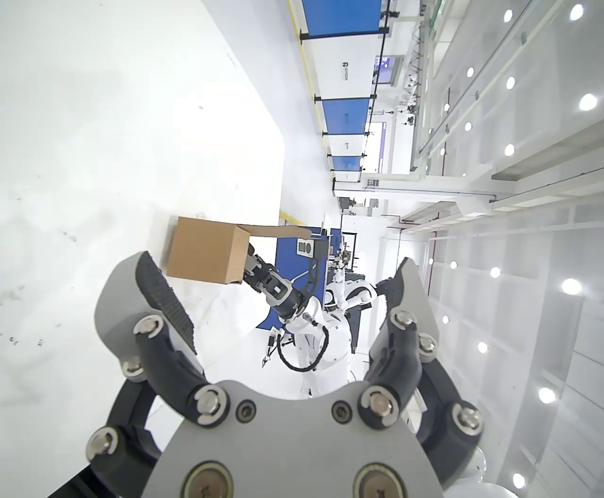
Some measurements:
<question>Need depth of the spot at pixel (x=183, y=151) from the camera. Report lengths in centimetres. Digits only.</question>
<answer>31.0</answer>
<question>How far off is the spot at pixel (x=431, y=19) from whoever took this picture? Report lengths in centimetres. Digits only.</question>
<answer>480.8</answer>
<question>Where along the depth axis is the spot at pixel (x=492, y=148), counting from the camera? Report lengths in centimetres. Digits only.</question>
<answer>474.4</answer>
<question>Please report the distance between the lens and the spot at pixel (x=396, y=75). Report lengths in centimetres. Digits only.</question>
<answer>568.1</answer>
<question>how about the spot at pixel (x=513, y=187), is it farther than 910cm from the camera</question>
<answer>No</answer>
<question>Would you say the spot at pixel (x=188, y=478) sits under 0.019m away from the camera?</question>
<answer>No</answer>
